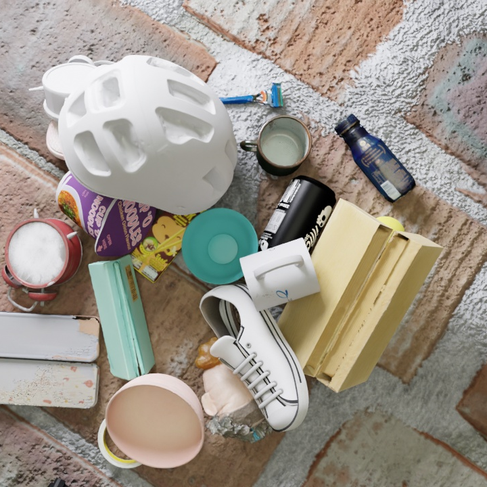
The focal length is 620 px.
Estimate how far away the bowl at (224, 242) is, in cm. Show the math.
Opposite edges: (181, 247), (258, 247)
True size parallel to the image plane: about 12.5 cm
Size in the image = 258 - 181 = 77 px
Depth = focal length * true size / size in the image = 620 * 12.5 / 77 = 100.6 cm
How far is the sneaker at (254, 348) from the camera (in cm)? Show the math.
Opposite edges: (207, 291), (306, 414)
True size parallel to the image plane: about 23.4 cm
Size in the image = sqrt((306 - 207)^2 + (414 - 291)^2) = 158 px
Depth = focal length * true size / size in the image = 620 * 23.4 / 158 = 91.8 cm
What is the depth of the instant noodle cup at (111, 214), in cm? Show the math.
Opposite edges: (56, 190), (150, 230)
True size parallel to the image plane: about 16.0 cm
Size in the image = sqrt((150 - 56)^2 + (230 - 190)^2) = 102 px
Depth = focal length * true size / size in the image = 620 * 16.0 / 102 = 97.3 cm
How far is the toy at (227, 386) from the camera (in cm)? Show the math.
Opposite edges: (199, 346), (254, 442)
True size parallel to the image plane: about 17.4 cm
Size in the image = sqrt((254 - 199)^2 + (442 - 346)^2) = 111 px
Depth = focal length * true size / size in the image = 620 * 17.4 / 111 = 97.2 cm
